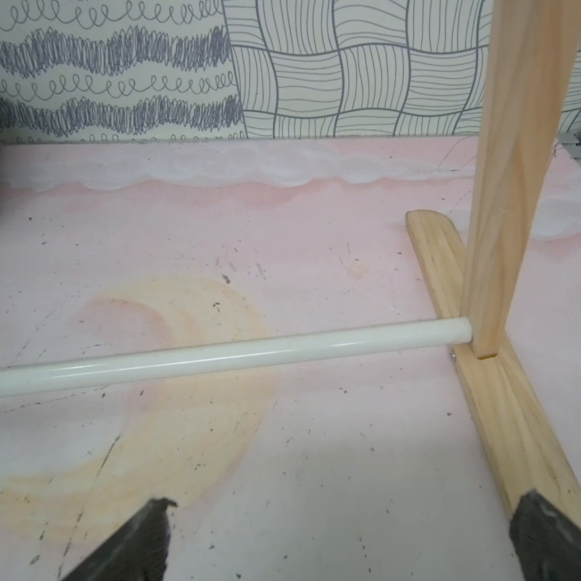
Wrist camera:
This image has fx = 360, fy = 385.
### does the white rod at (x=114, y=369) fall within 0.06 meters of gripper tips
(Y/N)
N.

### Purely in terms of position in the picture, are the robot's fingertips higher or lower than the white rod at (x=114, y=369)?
Lower.

